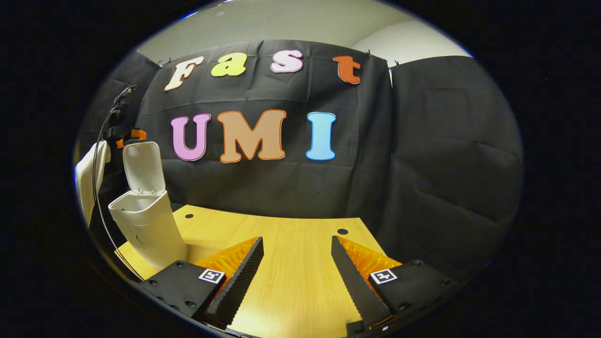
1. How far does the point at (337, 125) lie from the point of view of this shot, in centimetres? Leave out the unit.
78.1
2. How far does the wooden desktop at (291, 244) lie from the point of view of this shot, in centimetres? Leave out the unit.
55.3
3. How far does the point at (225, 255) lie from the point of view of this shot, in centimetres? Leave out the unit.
10.1
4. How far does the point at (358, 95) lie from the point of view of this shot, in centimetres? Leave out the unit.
75.2
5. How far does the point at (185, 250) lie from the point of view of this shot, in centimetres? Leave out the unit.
38.6
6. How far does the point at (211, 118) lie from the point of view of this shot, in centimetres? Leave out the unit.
68.1
